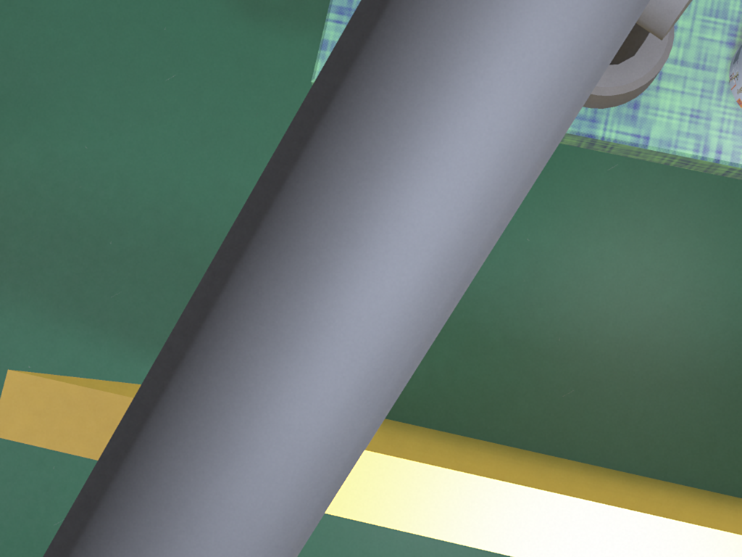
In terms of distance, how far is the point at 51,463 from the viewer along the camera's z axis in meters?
1.351

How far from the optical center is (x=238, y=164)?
139.0cm

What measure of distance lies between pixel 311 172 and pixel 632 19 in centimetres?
6.8

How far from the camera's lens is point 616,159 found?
4.485 feet

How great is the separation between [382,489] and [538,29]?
16.1 cm

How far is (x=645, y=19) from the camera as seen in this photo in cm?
51.9

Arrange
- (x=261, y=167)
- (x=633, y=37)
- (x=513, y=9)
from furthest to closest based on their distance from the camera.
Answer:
(x=261, y=167) > (x=633, y=37) > (x=513, y=9)

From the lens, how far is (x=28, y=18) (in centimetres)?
143.0

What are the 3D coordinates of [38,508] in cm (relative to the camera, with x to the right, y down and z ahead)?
(-42.6, 29.4, 134.4)

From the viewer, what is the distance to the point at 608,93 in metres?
0.631

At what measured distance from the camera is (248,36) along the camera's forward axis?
1.412 metres

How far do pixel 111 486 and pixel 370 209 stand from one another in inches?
3.12

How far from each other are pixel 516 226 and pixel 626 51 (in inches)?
29.85

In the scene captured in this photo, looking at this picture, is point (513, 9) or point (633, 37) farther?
point (633, 37)

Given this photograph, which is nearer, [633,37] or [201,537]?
[201,537]

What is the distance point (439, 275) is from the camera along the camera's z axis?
201mm

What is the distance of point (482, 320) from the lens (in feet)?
4.423

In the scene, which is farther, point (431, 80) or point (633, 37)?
point (633, 37)

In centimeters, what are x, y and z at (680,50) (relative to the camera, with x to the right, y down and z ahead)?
(19.6, -14.4, 66.5)

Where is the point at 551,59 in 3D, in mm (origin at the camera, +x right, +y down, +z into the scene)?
(32, -39, 188)

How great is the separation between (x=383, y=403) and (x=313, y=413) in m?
0.017

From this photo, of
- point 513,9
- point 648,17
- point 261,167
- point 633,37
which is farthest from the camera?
point 261,167

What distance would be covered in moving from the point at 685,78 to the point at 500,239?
27.68 inches
